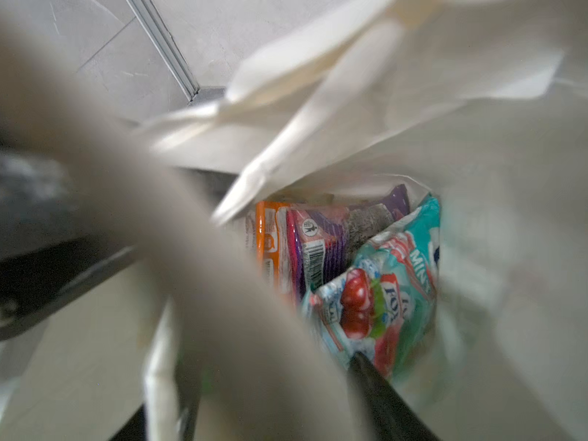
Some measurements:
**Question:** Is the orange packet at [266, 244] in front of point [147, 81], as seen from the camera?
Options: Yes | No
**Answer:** Yes

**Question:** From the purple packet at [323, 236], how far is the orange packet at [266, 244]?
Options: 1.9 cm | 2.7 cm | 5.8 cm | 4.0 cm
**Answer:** 4.0 cm

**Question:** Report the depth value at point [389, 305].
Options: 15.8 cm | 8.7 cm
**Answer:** 15.8 cm

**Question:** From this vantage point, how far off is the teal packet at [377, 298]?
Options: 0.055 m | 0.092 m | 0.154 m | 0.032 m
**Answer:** 0.154 m

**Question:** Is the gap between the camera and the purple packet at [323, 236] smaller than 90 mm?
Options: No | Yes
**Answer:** No

